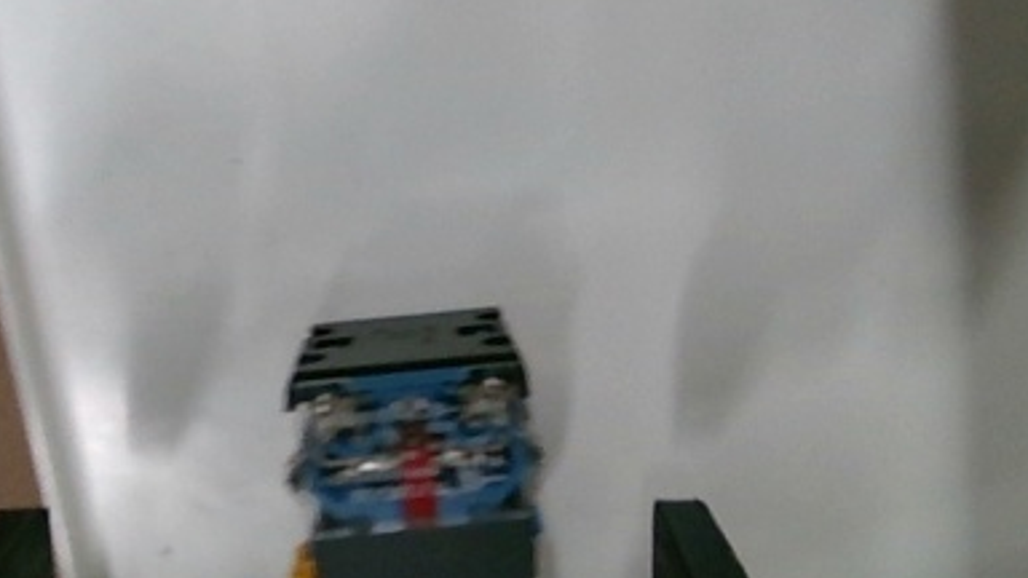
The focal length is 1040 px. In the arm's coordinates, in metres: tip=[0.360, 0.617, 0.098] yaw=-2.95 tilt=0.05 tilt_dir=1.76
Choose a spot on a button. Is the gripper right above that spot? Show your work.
Button: pixel (410, 483)
Going straight down, the gripper lands at: (352, 525)
Error right in the picture: about 0.010 m
Error up in the picture: about 0.009 m
Picture right, in the arm's axes = (cos(yaw), sin(yaw)) = (cos(-2.95), sin(-2.95)) = (-0.982, -0.190)
Picture up, in the arm's axes = (-sin(yaw), cos(yaw)) = (0.190, -0.982)
Move = error right * picture right + error up * picture up = 0.010 * (-0.982, -0.190) + 0.009 * (0.190, -0.982) = (-0.008, -0.011) m
Goal = tip + move = (0.360, 0.617) + (-0.008, -0.011) = (0.352, 0.606) m
Distance to move = sqrt((-0.008)^2 + (-0.011)^2) = 0.014 m
Lined up (within 0.02 m)? 0.014 < 0.02, so yes
